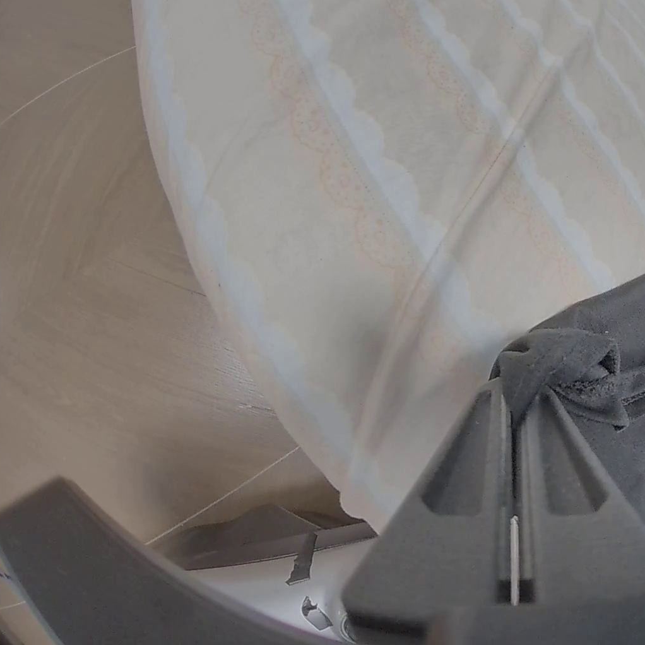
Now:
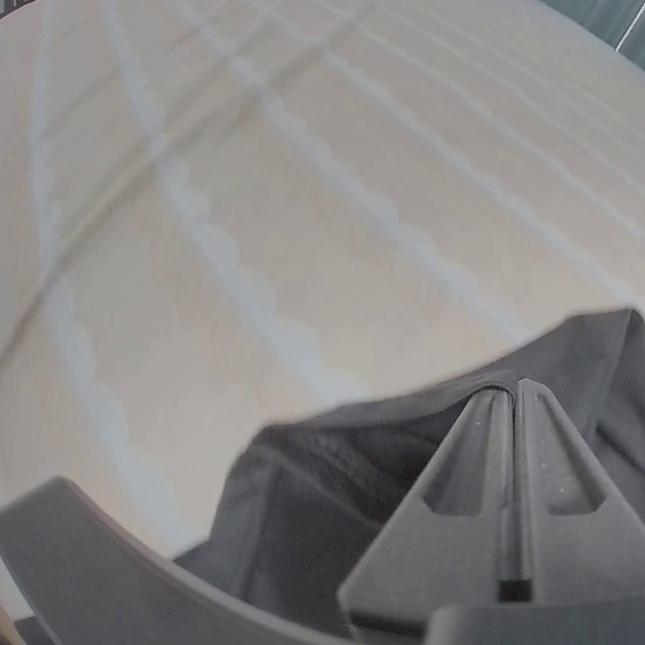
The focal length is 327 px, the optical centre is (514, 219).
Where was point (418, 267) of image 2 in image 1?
out of view
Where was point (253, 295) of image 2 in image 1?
[634, 186]
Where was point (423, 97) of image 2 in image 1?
out of view
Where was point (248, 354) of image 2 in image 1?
[639, 219]
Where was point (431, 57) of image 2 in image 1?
out of view
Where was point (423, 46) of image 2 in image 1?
out of view
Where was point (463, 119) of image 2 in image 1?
out of view
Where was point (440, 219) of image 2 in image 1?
out of view
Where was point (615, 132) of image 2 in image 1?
out of view
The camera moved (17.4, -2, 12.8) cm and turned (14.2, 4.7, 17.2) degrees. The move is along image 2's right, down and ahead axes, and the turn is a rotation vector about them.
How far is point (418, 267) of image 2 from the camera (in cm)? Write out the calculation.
Match in image 1: out of view, so can't triangulate
Estimated depth ≈ 15.8 cm
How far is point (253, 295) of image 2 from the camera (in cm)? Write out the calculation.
Match in image 1: (634, 186)
Lens distortion: too large to triangulate
Estimated depth ≈ 11.1 cm
